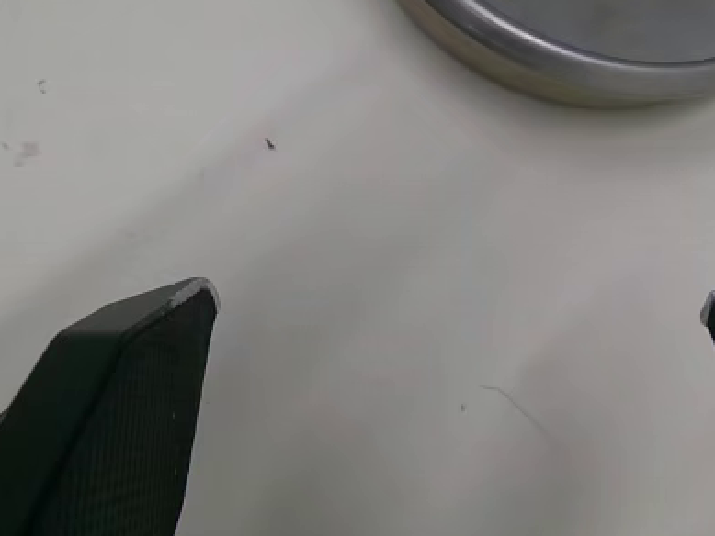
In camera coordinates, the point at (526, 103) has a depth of 17 cm.
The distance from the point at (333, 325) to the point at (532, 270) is 5 cm.
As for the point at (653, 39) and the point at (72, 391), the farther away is the point at (653, 39).
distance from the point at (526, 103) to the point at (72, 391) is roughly 13 cm
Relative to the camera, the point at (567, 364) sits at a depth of 15 cm.
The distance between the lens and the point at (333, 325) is 15 cm.
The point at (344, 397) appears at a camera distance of 14 cm.
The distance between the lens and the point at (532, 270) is 16 cm.
